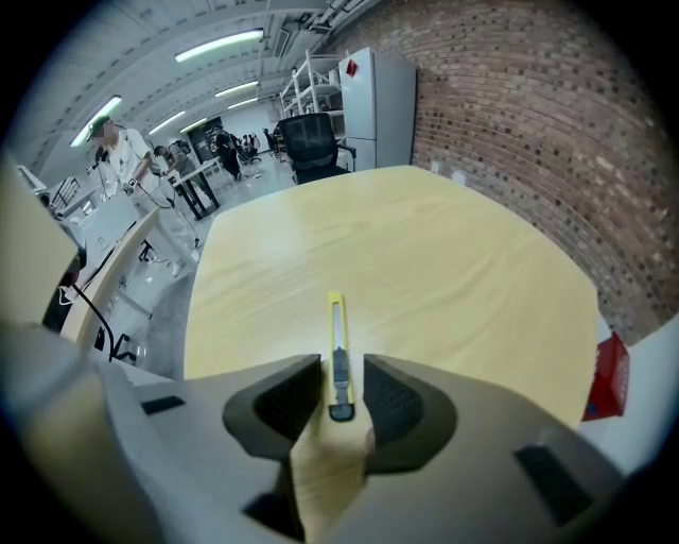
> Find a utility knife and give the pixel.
(336,352)
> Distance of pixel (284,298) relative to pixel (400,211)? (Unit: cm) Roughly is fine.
~21cm
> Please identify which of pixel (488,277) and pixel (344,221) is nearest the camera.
That would be pixel (488,277).
